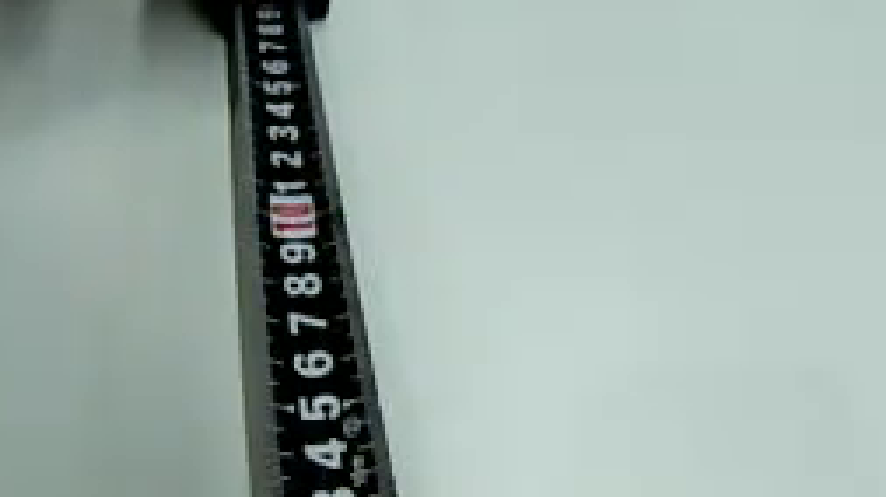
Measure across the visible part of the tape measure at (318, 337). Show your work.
Real size ≈ 2.4 cm
Opposite edges: (246, 351), (363, 329)
Size in the image = sqrt((363 - 246)^2 + (351 - 329)^2) = 119 px
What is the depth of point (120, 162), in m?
0.203
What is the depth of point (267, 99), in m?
0.194
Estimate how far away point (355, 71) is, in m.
0.219
